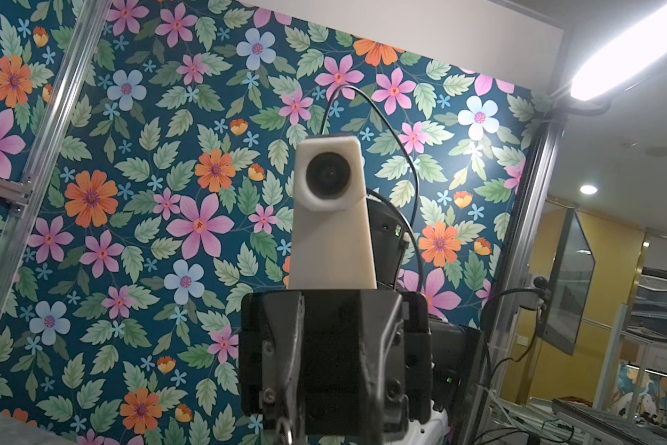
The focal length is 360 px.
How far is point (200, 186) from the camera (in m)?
0.773
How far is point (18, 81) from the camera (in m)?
0.684
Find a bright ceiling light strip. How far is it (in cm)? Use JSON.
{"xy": [638, 55], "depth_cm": 53.4}
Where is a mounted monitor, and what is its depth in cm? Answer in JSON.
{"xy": [574, 260], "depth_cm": 64.2}
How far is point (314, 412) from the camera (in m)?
0.175
